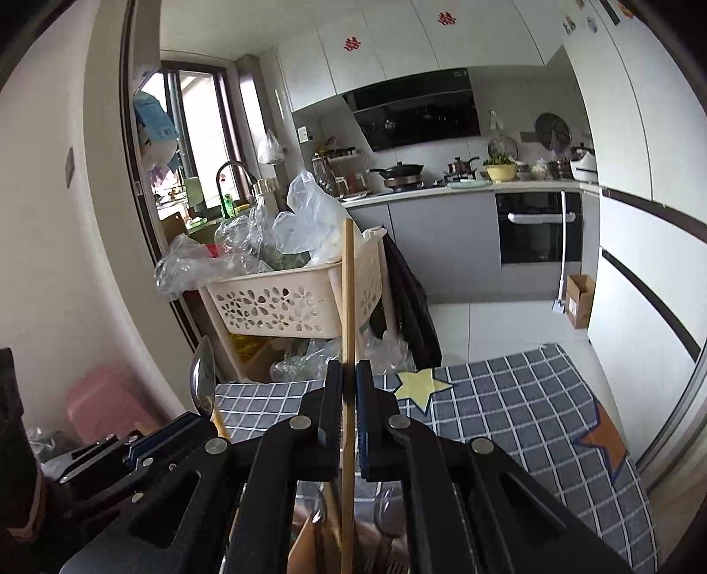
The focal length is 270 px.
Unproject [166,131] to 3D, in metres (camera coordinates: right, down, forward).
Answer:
(-0.516, -0.491, 0.537)

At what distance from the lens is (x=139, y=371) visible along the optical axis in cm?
70.1

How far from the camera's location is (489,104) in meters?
1.420

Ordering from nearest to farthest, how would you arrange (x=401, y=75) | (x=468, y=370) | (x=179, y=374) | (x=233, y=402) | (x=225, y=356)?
(x=468, y=370), (x=233, y=402), (x=179, y=374), (x=225, y=356), (x=401, y=75)

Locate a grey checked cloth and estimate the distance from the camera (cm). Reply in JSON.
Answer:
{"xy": [509, 398], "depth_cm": 36.2}

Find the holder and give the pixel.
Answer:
(305, 552)

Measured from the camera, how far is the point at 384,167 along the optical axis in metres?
1.963

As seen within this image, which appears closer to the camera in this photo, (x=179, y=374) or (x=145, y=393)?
(x=179, y=374)

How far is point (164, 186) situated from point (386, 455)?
1.414 m

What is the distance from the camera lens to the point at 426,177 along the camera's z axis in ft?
6.077

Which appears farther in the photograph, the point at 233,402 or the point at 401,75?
the point at 401,75

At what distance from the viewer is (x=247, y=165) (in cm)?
186.0

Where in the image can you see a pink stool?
(105, 402)

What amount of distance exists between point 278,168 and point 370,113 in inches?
32.01

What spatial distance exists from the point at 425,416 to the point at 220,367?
2.071 feet

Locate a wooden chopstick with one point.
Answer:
(348,286)

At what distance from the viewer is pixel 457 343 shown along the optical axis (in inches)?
53.87

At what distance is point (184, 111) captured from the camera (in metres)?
1.326

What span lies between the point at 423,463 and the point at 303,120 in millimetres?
2273

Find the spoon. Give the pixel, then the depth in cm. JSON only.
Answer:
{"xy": [202, 375], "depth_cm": 14.8}

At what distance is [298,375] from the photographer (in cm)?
55.8

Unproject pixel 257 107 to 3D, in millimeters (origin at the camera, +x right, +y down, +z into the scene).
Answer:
(-681, -1500, 1628)
